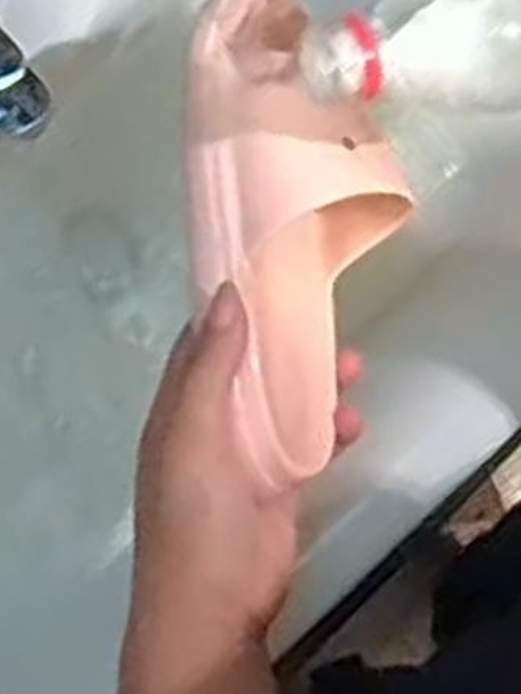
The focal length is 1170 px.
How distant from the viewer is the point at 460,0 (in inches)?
16.73

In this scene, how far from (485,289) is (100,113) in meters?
0.239

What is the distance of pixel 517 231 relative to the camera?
0.647 m

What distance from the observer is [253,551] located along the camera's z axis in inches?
18.27

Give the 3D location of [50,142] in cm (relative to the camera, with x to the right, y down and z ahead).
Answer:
(-11.8, -11.5, 64.9)

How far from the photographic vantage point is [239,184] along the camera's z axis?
46.2 cm

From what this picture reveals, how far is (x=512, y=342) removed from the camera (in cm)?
65.1

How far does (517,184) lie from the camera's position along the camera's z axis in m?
0.649

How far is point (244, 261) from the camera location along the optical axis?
1.504 ft

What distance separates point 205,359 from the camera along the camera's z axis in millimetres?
447

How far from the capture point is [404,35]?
421 mm

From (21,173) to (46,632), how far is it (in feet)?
0.801

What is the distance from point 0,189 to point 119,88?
0.091 metres

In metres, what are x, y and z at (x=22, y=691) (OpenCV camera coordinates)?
(-0.118, 0.168, 0.590)

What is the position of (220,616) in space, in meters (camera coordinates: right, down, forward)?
(-0.015, 0.099, 0.443)
